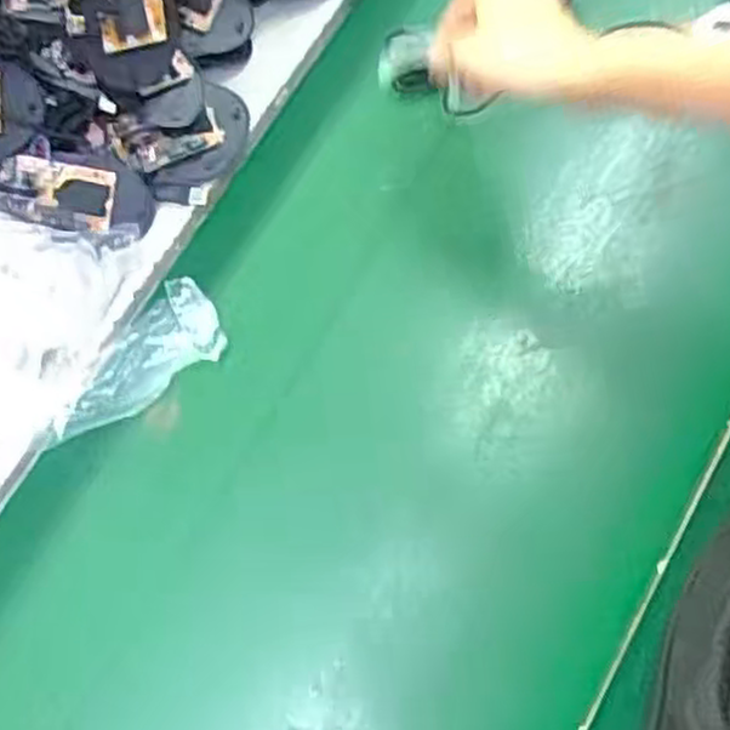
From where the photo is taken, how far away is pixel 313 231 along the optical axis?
2.264 ft

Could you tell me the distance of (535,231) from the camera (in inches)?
27.49

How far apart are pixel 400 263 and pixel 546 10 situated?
0.204m

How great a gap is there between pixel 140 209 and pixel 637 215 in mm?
361

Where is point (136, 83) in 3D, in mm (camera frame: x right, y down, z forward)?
(-162, -199, 659)

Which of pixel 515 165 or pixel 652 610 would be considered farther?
pixel 515 165

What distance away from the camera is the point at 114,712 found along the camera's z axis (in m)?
0.595

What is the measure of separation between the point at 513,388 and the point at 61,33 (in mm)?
398

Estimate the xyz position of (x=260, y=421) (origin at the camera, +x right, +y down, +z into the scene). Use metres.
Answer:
(-0.075, 0.040, 0.663)

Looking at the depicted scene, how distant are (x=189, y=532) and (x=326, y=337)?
6.62 inches

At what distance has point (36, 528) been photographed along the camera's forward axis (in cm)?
62.3

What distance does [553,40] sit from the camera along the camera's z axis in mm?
546

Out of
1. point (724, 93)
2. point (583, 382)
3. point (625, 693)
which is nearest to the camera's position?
point (724, 93)

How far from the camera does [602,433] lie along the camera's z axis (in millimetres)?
658

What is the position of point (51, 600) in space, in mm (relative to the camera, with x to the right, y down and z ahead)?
(-209, 157, 613)

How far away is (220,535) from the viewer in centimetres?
64.3

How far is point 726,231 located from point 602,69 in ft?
0.661

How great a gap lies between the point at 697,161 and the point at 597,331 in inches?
5.60

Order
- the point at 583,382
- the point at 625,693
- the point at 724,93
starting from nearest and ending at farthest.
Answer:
the point at 724,93 < the point at 625,693 < the point at 583,382

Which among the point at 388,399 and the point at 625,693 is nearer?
the point at 625,693

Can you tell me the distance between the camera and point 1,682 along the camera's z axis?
0.586m

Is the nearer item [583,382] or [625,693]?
[625,693]

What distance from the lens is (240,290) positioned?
66.4 cm
